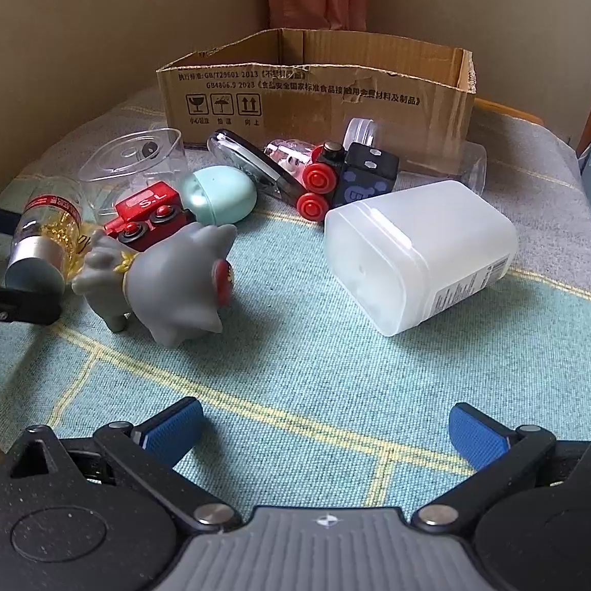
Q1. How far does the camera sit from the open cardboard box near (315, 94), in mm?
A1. approx. 238 millimeters

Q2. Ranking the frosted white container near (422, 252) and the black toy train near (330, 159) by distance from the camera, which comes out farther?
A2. the black toy train

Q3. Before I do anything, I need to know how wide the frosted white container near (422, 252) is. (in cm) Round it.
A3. approx. 6 centimeters

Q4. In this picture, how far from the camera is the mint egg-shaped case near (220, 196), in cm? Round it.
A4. approx. 22 centimeters

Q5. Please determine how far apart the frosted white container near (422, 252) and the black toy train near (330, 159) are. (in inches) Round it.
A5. approx. 3 inches

